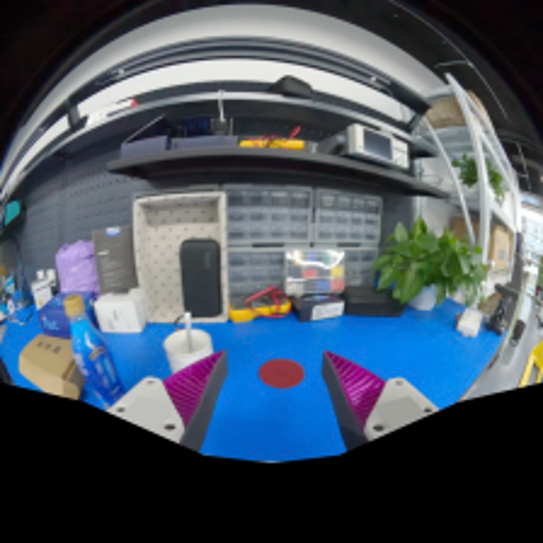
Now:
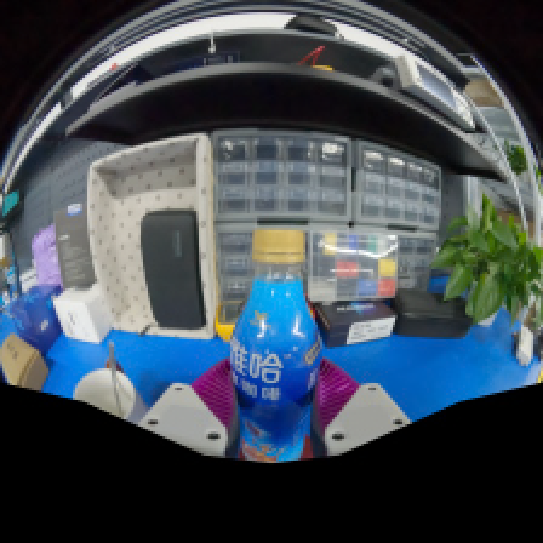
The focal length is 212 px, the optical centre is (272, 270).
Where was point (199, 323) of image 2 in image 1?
[217, 312]
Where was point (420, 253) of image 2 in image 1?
[364, 260]
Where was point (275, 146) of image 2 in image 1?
[263, 196]
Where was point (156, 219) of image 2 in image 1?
[193, 244]
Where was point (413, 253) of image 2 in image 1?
[359, 261]
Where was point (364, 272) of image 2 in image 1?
[321, 276]
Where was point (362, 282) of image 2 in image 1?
[320, 282]
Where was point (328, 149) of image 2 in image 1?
[297, 196]
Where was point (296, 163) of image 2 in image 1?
[276, 207]
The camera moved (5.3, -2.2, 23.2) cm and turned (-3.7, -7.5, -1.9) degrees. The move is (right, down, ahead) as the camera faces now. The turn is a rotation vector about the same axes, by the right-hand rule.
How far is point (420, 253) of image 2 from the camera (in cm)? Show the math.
Same point in image 1: (364, 260)
Lens distortion: too large to triangulate
Depth: about 45.2 cm
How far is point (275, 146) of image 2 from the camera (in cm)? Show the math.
Same point in image 1: (263, 196)
Lens distortion: too large to triangulate
Depth: about 35.6 cm
